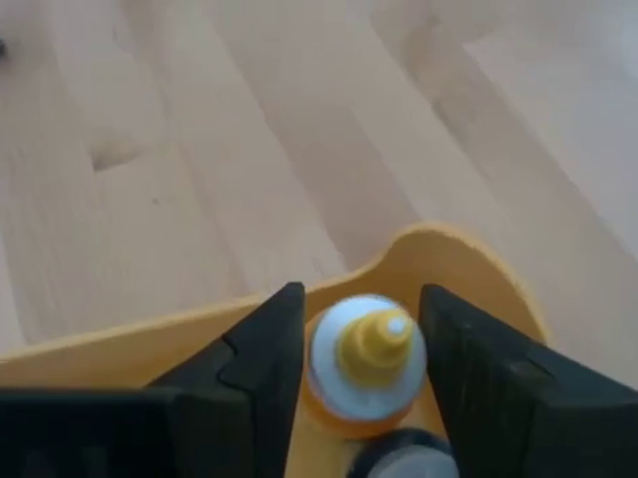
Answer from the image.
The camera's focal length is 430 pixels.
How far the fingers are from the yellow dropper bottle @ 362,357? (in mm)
20 mm.

